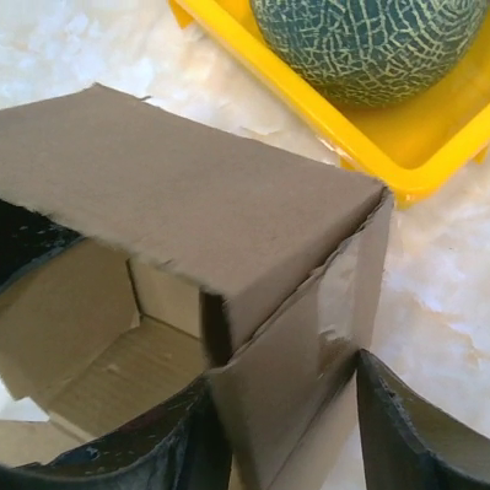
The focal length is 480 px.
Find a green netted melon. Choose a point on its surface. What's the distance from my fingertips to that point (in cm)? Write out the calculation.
Where the fingertips would meet: pixel (298, 364), depth ≈ 14.9 cm
Green netted melon: pixel (366, 52), depth ≈ 20.7 cm
Ahead = object depth − fingertip depth = 20.7 − 14.9 = 5.8 cm
Right of the fingertips ≈ 2.8 cm
Down from the fingertips ≈ -12.7 cm
Straight-line distance = √(ahead² + right² + down²) = √(5.8² + 2.8² + (-12.7)²) = 14.2 cm
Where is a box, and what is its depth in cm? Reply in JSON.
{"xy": [227, 257], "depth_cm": 9.0}
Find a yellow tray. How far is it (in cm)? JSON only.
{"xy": [413, 144], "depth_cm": 27.9}
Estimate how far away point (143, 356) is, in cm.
20.5
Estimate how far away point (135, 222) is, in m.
0.095
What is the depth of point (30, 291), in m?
0.159
